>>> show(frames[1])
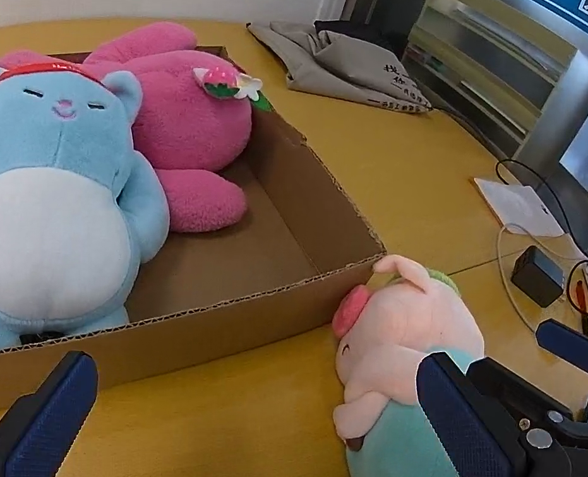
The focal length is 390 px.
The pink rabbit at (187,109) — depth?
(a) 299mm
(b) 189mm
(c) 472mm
(a) 299mm
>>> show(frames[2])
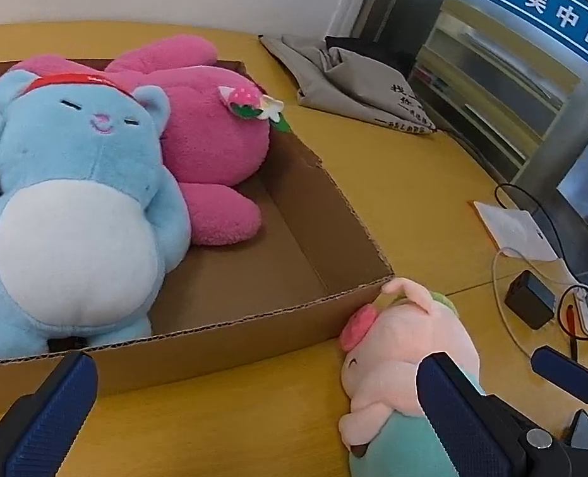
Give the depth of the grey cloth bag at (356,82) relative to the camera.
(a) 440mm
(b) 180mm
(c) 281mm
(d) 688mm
(d) 688mm
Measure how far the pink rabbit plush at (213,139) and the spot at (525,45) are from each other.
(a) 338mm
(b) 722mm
(b) 722mm
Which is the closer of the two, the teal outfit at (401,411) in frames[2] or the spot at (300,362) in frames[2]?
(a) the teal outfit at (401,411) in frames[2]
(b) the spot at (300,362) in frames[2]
(a) the teal outfit at (401,411) in frames[2]
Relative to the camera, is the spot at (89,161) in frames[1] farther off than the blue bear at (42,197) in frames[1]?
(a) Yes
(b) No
(a) Yes
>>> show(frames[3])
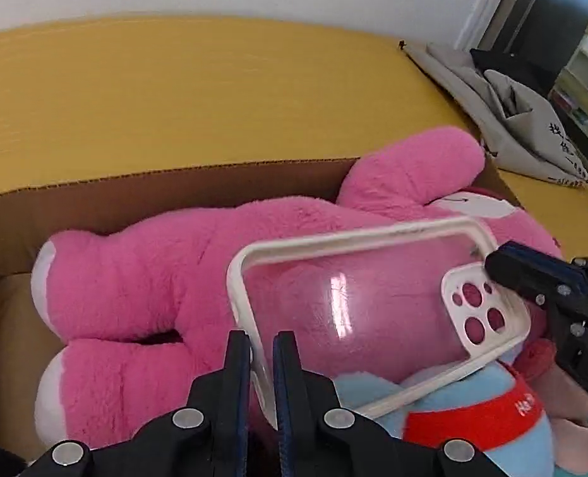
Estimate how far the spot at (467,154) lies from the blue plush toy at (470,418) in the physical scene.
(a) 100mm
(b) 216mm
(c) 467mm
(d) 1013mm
(b) 216mm
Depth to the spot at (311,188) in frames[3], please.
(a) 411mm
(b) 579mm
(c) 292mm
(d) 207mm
(c) 292mm
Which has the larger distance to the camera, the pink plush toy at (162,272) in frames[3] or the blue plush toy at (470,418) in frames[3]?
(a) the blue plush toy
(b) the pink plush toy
(b) the pink plush toy
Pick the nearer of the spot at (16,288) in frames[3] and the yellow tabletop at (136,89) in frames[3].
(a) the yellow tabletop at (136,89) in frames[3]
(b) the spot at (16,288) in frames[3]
(b) the spot at (16,288) in frames[3]
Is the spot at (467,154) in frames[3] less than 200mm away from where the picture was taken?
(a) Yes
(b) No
(b) No
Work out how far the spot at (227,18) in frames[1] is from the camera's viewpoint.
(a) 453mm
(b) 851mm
(b) 851mm
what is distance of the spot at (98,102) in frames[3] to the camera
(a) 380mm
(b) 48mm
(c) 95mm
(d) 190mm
(a) 380mm
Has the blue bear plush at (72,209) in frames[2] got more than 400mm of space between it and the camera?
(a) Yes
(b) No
(b) No
